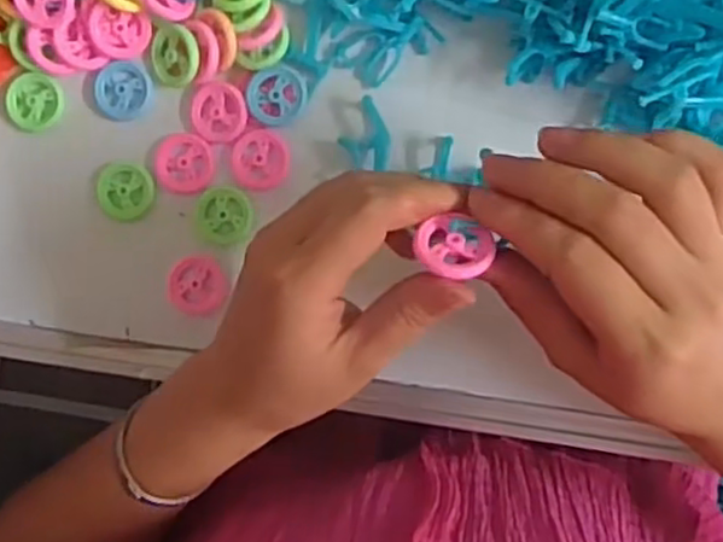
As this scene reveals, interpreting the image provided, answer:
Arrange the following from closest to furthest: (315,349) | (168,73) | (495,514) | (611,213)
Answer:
(611,213) < (315,349) < (495,514) < (168,73)

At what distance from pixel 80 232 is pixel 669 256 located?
288 millimetres

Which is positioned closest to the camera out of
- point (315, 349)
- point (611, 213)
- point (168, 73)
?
point (611, 213)

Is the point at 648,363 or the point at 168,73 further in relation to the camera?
the point at 168,73

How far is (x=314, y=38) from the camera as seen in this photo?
1.343 ft

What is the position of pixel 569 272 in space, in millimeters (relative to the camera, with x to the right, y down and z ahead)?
(70, 0, 282)

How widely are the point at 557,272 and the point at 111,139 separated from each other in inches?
9.71

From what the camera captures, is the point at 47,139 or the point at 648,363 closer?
the point at 648,363

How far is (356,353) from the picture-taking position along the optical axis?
323 millimetres

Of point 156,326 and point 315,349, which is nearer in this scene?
point 315,349

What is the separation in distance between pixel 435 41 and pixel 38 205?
0.219 meters

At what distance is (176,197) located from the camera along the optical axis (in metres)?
0.421

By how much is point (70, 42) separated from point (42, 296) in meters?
0.130

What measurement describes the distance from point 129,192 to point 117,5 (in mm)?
90

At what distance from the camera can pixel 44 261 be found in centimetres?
43.0

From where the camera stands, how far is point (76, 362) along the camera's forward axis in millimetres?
435

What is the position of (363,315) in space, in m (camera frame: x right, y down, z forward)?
(0.001, 0.017, 0.323)

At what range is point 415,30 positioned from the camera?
0.404 m

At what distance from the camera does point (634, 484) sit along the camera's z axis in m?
0.452

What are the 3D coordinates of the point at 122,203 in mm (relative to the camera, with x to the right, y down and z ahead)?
(-121, -34, 418)

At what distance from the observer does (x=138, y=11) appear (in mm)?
406

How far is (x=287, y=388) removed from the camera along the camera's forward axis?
33.1 centimetres

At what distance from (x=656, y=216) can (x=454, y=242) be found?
69 millimetres
